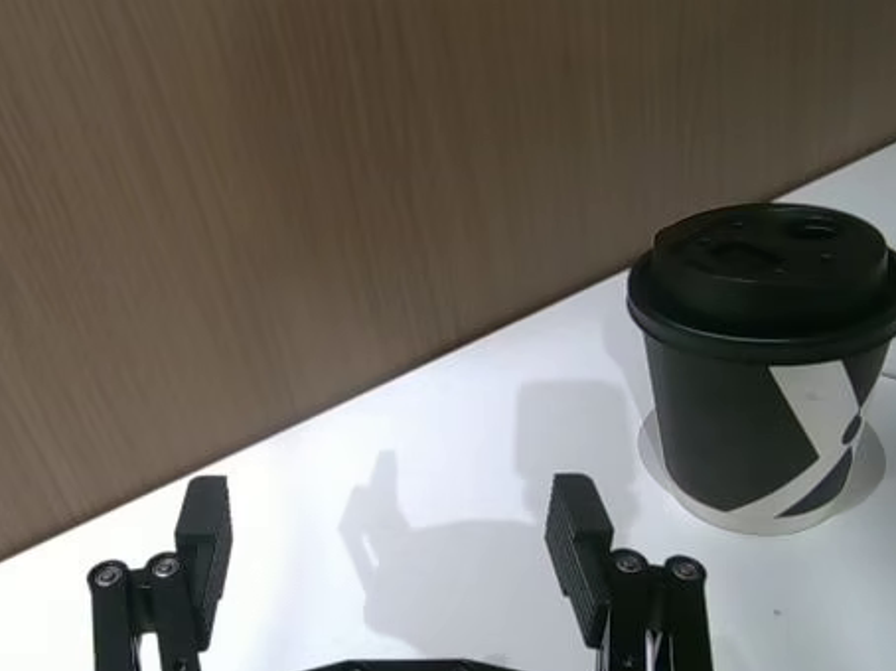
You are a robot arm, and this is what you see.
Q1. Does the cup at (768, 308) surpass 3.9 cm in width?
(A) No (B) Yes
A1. (B)

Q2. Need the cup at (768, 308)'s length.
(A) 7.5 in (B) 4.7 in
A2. (B)

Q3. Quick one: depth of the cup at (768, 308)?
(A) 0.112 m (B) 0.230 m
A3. (B)

